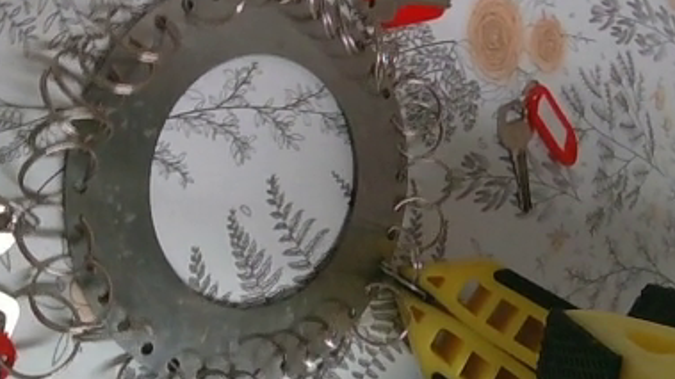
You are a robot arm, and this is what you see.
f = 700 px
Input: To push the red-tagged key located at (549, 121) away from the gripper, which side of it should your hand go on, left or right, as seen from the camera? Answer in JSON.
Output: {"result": "left"}
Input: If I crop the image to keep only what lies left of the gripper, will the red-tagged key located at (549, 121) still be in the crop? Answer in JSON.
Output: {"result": "no"}
